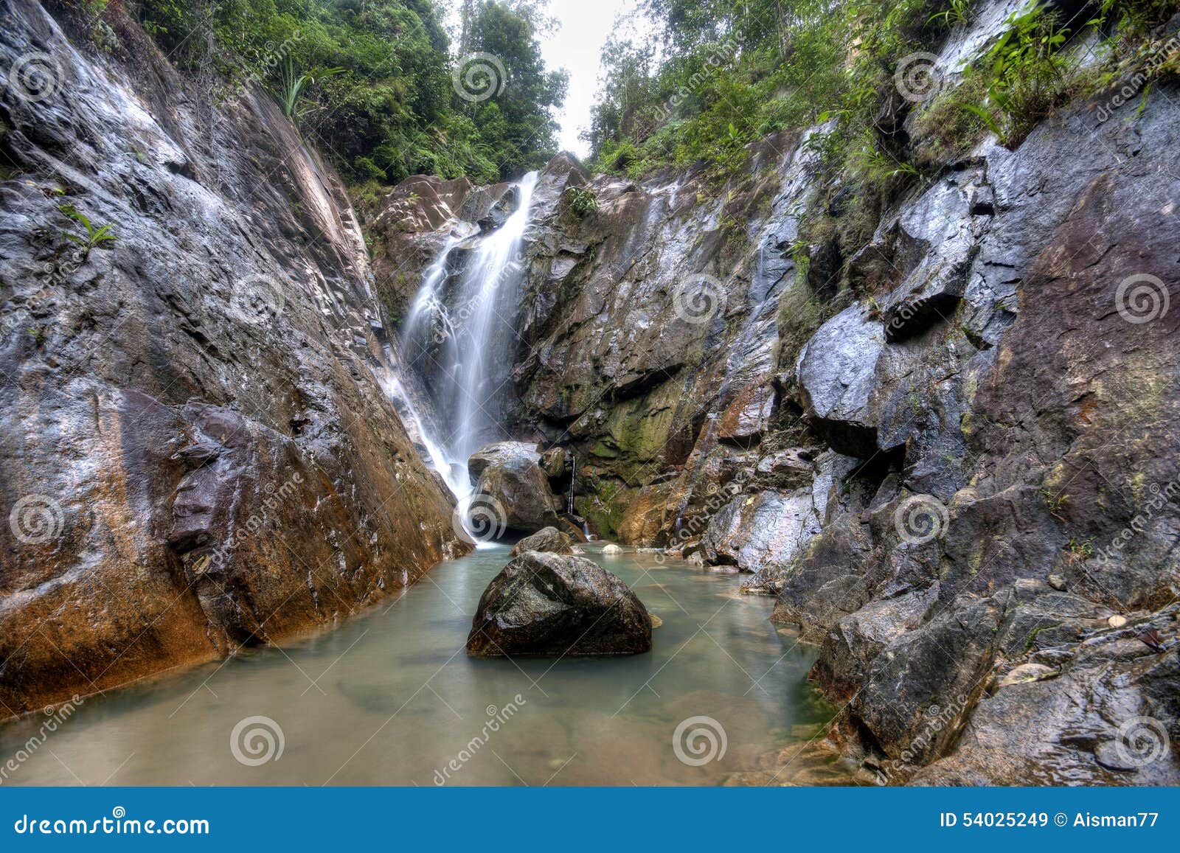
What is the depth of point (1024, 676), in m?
2.13
